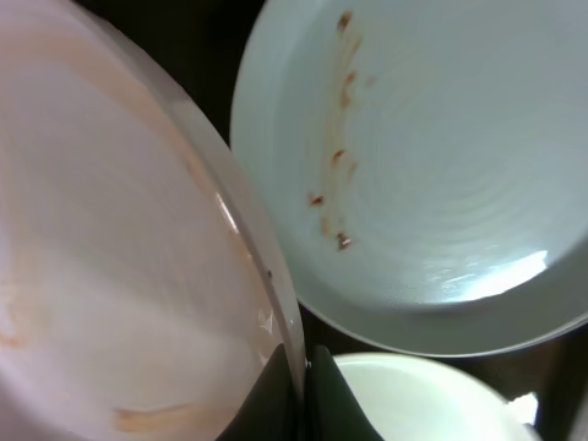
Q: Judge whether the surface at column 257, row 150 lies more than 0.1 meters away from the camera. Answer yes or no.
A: yes
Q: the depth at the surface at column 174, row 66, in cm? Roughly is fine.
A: 18
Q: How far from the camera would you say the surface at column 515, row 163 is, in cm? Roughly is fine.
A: 18
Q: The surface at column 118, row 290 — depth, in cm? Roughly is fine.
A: 12
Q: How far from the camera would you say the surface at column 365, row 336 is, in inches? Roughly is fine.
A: 7
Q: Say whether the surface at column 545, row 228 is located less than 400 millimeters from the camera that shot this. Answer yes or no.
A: yes
